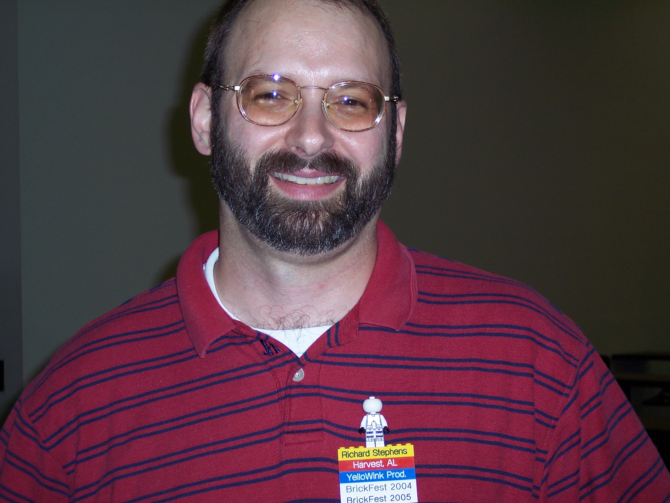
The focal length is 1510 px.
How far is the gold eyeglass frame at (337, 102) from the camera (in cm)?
133.7
